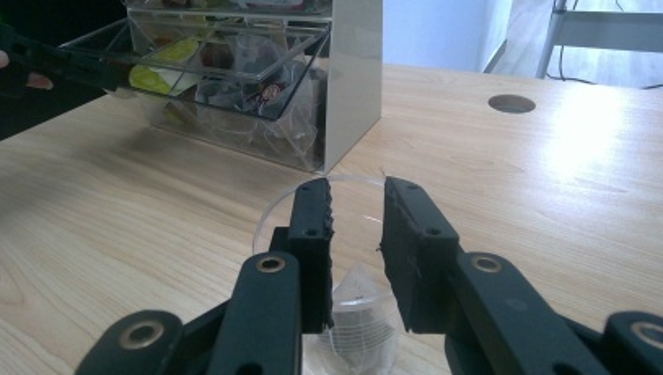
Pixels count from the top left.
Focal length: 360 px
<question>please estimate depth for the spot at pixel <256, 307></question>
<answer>Approximately 59 mm</answer>
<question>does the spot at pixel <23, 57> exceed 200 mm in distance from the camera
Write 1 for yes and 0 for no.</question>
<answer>1</answer>
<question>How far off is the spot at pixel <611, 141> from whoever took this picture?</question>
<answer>Approximately 337 mm</answer>
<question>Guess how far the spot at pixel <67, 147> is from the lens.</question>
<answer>Approximately 412 mm</answer>
